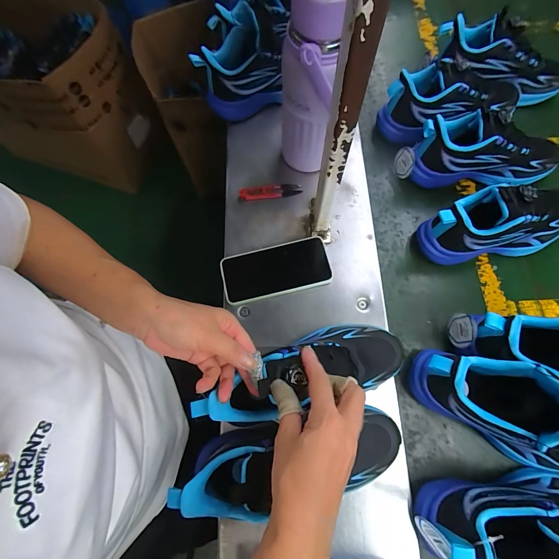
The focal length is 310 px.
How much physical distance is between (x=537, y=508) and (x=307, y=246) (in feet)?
1.26

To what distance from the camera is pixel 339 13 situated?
0.946ft

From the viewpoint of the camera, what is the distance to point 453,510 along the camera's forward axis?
34.0 cm

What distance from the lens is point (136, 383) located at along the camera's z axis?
35.3cm

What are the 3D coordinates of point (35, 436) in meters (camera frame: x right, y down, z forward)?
(-0.162, 0.104, 0.202)

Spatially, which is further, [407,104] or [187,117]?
[187,117]

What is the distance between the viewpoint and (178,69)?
1092 mm

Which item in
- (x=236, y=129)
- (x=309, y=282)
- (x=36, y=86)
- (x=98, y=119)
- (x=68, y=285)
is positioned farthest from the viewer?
(x=98, y=119)

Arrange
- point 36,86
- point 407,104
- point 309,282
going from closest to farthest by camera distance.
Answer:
point 309,282, point 407,104, point 36,86

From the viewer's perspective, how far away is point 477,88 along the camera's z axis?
490 millimetres

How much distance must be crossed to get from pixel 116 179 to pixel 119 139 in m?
0.21

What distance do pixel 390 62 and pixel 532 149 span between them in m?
0.33

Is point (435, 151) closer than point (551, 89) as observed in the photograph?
Yes

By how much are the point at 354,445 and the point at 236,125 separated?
1.739 ft

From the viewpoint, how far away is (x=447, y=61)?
0.48 m

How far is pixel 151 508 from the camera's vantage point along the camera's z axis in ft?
1.18

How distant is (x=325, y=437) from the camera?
0.777 ft

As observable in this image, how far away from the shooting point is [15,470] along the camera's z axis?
18.9 centimetres

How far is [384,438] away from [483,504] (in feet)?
0.38

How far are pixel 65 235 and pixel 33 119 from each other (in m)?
1.09

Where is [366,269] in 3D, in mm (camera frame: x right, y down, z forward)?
(132, -16, 464)

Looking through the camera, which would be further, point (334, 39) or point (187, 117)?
point (187, 117)

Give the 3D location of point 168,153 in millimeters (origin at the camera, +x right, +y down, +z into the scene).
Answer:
(-472, -539, 1303)
